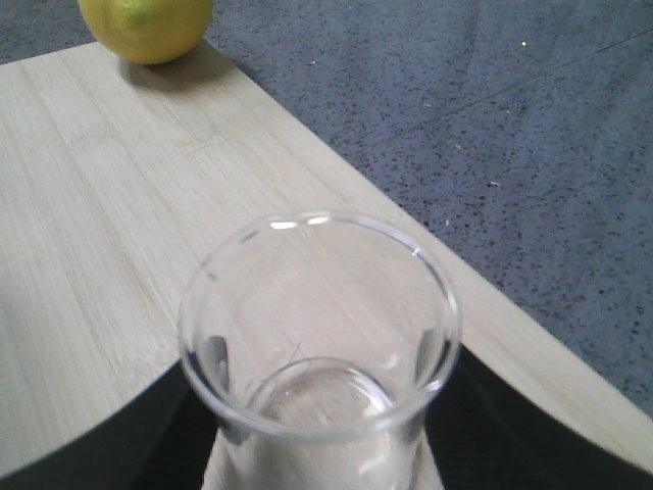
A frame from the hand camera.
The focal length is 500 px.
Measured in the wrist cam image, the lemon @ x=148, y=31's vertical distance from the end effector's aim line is 7.7 cm up.
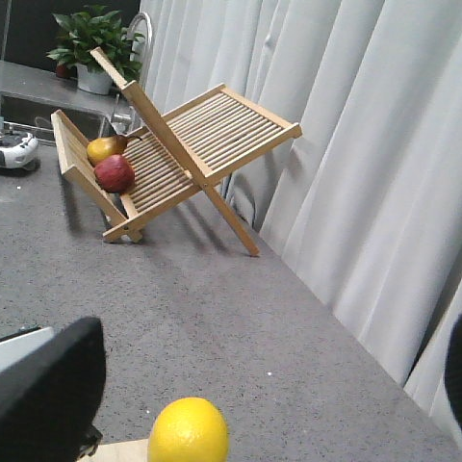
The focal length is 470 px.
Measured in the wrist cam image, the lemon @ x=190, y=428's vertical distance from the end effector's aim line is 20.7 cm down.
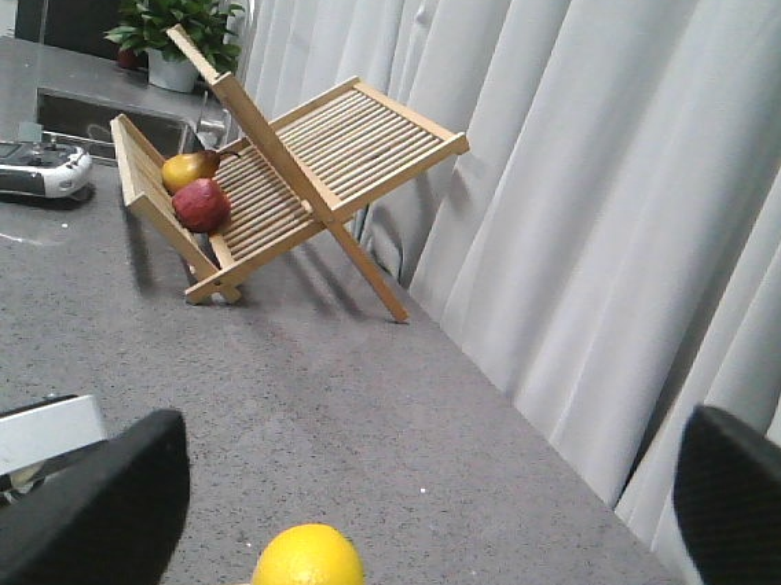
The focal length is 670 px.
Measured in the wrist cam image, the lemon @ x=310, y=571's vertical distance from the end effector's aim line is 20.9 cm down.
